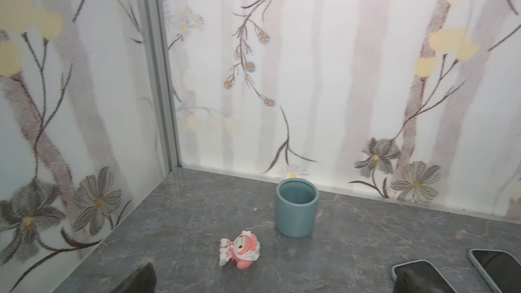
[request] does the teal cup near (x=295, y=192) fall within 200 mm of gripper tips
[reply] no
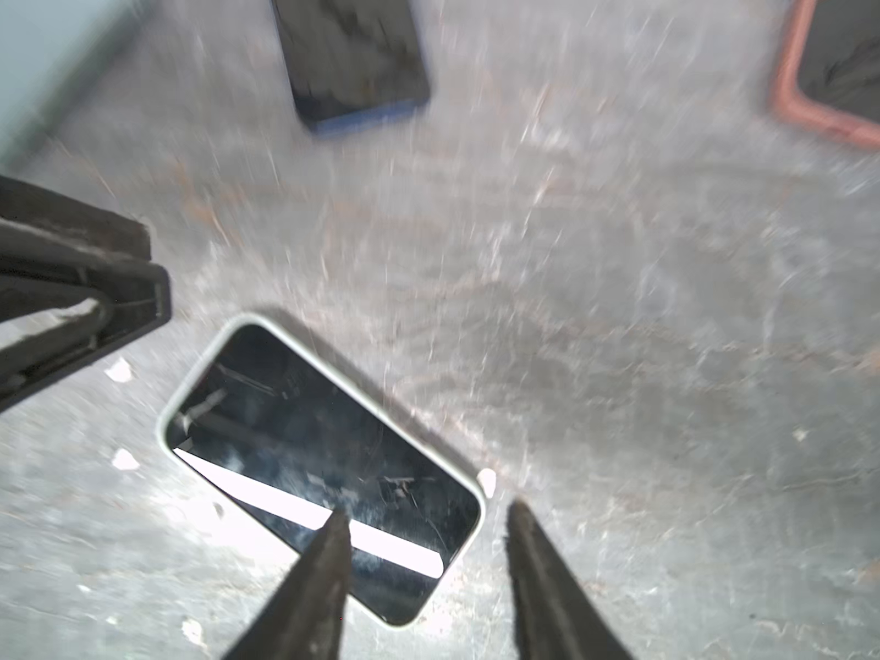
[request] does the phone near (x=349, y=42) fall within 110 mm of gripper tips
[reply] no
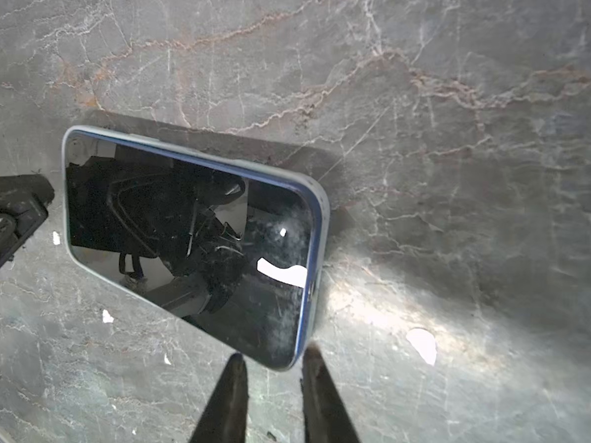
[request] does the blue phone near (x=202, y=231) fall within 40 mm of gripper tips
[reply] no
